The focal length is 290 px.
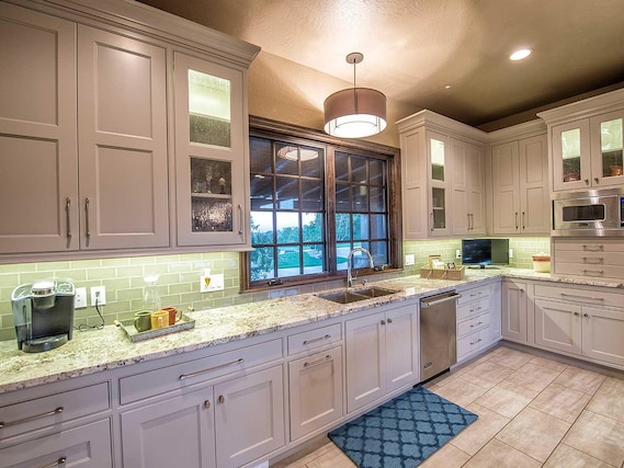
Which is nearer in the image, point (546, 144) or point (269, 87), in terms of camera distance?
point (269, 87)

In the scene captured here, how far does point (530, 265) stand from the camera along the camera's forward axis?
3.87 meters

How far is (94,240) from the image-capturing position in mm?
1538

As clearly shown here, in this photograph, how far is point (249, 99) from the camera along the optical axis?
2.39 m

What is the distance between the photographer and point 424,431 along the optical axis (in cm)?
209

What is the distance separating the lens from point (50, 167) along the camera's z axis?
4.75 feet

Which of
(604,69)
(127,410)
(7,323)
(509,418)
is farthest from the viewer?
(604,69)

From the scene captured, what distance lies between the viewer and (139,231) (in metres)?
1.66

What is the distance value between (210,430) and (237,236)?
1.10 m

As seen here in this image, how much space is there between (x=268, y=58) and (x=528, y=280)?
11.5 feet

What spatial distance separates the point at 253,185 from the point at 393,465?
2187 mm

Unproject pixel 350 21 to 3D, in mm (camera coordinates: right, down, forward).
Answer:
(273, -1510, 2086)

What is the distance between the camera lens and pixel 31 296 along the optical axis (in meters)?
1.44

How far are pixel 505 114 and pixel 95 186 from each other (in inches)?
181

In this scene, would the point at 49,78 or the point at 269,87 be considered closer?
the point at 49,78

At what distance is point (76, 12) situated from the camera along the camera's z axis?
150cm

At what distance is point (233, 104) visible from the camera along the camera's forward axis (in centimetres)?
197

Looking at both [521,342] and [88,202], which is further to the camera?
[521,342]

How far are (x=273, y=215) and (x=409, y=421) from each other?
194 cm

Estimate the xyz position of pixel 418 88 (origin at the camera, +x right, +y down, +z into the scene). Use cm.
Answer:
(113, -155, 312)

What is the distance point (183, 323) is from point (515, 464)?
7.17ft

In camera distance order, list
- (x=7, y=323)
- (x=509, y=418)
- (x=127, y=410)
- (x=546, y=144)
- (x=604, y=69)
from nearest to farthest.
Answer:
(x=127, y=410)
(x=7, y=323)
(x=509, y=418)
(x=604, y=69)
(x=546, y=144)

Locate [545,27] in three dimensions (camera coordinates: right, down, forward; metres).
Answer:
(1.76, -1.55, 2.20)
